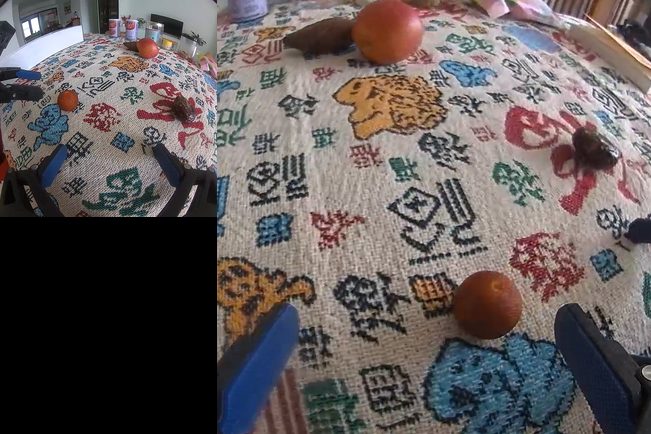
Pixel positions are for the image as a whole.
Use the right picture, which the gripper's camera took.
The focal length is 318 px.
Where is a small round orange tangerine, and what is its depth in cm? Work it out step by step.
Position in the image: (487, 303)
Opposite edges: (456, 322), (518, 288)
Size in the image = sqrt((518 - 456)**2 + (322 - 288)**2) = 71 px
Physical size ~ 3.1 cm
Depth = focal length * physical size / size in the image = 318 * 3.1 / 71 = 13.9 cm
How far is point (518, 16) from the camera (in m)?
0.460
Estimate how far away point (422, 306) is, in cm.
15.1
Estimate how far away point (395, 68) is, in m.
0.292
